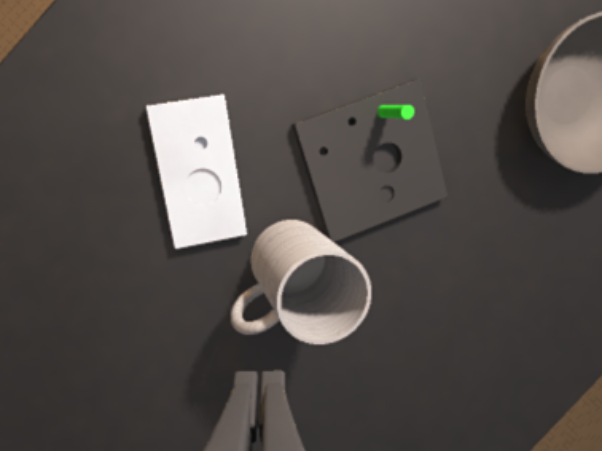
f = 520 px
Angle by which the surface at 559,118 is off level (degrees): 1
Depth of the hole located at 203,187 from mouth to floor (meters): 0.004
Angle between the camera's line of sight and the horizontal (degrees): 70
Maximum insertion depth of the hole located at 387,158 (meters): 0.010
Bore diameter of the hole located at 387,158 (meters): 0.029
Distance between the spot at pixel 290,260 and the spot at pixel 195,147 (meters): 0.133
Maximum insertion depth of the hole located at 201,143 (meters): 0.007
